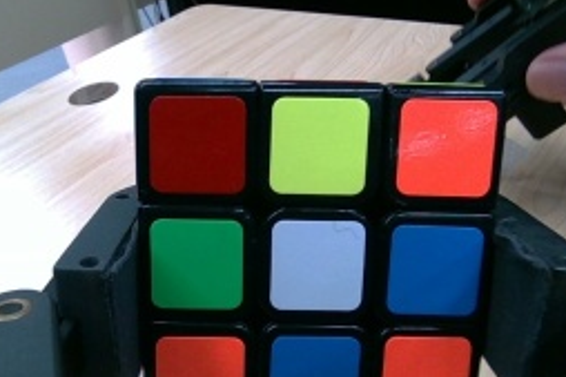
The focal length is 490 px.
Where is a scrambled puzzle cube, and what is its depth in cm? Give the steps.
Position in the image: (319, 181)
Edge pixels: (140, 248), (490, 256)
Apparent size = √((490 − 140)² + (256 − 248)²) = 350 px
Actual size ≈ 5.9 cm
Distance from the camera = focal length × actual size ÷ apparent size = 490 × 5.9 ÷ 350 = 8.3 cm
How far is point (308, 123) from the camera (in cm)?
7.9
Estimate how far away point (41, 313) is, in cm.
6.9
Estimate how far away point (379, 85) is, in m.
0.08
